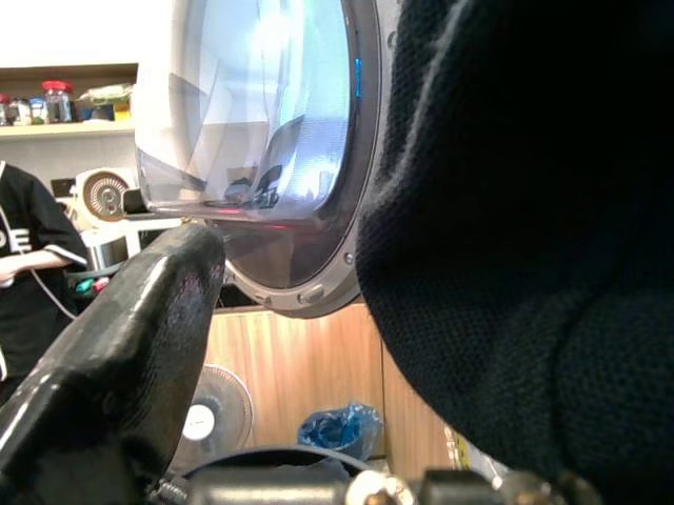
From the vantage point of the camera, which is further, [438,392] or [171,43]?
[171,43]

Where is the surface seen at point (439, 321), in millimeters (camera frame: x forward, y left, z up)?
(72, -17, -13)

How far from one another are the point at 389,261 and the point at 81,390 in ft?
0.190

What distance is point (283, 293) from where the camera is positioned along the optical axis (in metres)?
0.402

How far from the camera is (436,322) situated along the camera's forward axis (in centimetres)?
7.2

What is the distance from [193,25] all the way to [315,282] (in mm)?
284

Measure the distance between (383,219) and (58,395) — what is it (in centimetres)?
6.3

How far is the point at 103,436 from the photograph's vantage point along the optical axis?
0.076m

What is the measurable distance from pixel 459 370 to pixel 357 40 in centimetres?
28.3

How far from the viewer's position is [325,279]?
0.365m

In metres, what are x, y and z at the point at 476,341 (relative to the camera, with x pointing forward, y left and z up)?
(0.069, -0.023, -0.015)

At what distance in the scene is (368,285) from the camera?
81 mm

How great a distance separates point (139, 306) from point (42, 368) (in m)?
0.025

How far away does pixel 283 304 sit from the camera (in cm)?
40.3

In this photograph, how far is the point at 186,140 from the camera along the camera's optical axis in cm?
43.9

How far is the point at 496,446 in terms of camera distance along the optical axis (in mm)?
69

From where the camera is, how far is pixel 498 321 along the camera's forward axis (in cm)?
6.8

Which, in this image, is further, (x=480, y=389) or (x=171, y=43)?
(x=171, y=43)

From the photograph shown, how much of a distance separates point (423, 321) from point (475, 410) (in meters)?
0.017

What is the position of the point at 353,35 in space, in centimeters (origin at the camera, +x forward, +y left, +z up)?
(30.0, -1.1, 15.0)
